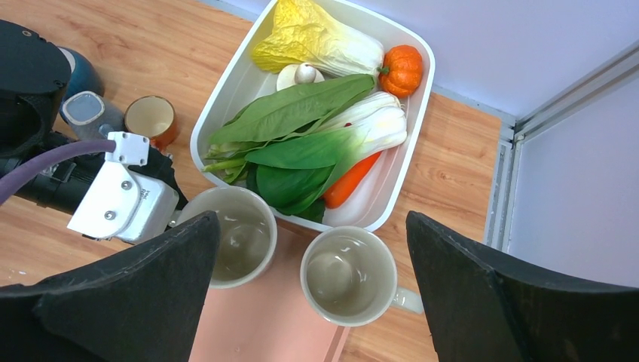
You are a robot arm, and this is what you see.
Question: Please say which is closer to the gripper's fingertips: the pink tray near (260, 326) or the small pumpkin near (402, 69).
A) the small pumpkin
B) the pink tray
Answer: B

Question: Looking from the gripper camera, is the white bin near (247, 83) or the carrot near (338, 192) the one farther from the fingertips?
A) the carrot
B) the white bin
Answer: B

